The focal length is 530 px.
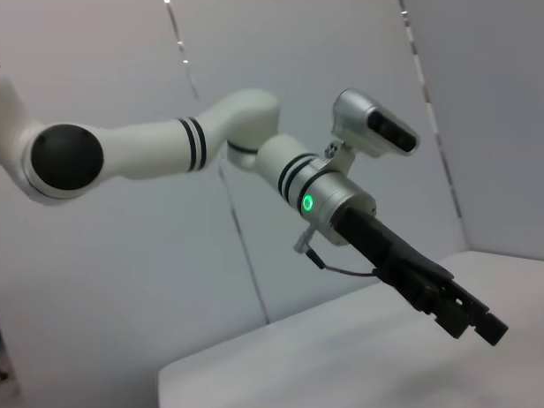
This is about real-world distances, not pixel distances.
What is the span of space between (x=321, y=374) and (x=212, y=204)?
1.213 feet

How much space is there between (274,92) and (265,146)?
347mm

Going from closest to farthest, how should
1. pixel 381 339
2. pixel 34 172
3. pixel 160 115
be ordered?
pixel 34 172 < pixel 381 339 < pixel 160 115

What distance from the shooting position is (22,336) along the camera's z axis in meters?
0.857

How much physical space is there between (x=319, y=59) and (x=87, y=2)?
38.9 cm

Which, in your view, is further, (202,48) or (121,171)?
(202,48)

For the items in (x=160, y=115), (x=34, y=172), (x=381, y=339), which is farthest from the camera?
(x=160, y=115)

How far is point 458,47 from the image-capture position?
856 mm

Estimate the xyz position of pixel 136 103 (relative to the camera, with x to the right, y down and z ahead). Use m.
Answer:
(-0.222, -0.164, 0.879)

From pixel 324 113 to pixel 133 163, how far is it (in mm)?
501

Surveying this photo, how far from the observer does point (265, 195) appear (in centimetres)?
93.9

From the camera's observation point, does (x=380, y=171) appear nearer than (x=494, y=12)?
No

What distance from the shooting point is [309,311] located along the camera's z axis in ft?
3.097

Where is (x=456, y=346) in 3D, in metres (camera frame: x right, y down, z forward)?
(0.214, 0.166, 0.626)

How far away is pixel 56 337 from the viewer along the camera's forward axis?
87.0 cm

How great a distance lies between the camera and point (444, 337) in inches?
26.06

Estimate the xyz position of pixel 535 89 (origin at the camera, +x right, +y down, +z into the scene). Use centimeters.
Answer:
(35.8, -15.6, 73.1)

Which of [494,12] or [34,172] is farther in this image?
[494,12]

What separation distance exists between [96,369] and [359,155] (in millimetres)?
580

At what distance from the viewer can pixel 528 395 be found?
482mm

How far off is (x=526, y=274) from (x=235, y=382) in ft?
1.486

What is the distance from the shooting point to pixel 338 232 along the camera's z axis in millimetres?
525

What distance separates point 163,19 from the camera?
2.880ft
